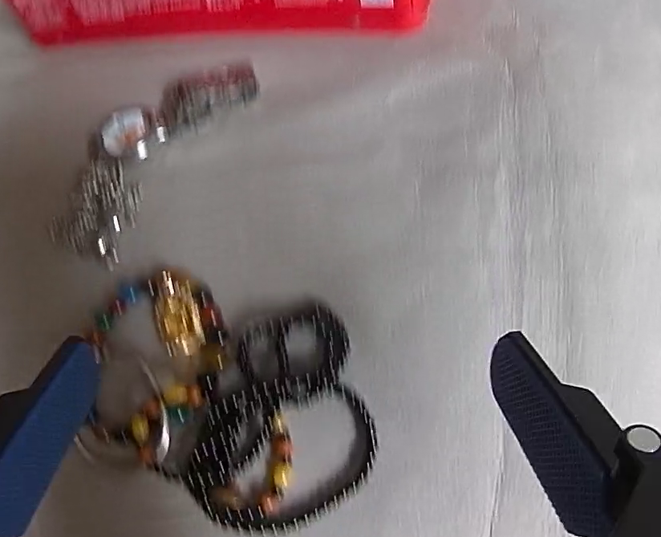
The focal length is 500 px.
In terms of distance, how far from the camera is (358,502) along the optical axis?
14.4 centimetres

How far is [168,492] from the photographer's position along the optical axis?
0.499ft

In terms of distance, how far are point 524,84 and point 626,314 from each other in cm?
10.5

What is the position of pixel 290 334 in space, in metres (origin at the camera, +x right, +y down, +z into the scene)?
(-0.013, 0.023, 0.168)

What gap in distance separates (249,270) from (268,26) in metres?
0.124

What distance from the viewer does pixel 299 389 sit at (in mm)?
158

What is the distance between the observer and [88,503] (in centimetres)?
15.2

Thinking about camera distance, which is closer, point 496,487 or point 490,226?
point 496,487

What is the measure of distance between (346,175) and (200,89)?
0.250 feet

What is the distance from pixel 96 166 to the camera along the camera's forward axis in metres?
0.200

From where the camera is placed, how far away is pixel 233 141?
20.1 centimetres

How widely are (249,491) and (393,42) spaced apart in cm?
19.5

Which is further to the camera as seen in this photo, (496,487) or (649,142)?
(649,142)

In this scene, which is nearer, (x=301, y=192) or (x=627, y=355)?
(x=627, y=355)

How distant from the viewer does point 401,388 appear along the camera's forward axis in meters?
0.156

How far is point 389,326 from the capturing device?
164 millimetres

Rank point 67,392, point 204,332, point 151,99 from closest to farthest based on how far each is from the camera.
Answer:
point 67,392 < point 204,332 < point 151,99

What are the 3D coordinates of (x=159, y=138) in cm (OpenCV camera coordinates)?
(-7.6, -5.7, 20.5)

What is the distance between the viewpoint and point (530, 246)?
0.543 feet

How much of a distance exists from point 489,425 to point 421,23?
176 millimetres

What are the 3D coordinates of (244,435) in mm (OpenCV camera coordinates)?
(-27, 56, 156)

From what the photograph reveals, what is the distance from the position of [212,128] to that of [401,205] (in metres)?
0.091

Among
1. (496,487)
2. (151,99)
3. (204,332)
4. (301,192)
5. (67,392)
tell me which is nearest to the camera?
(67,392)
